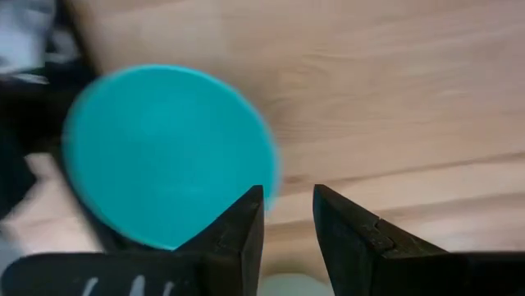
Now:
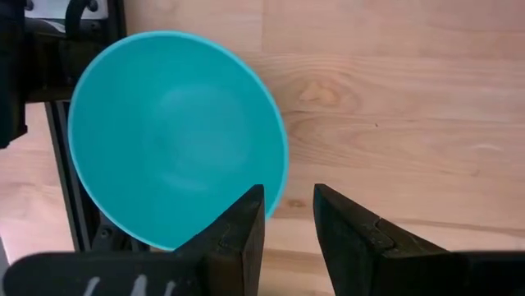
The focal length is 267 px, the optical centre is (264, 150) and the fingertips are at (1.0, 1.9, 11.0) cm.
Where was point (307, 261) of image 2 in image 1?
[309, 229]
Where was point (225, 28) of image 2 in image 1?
[187, 41]
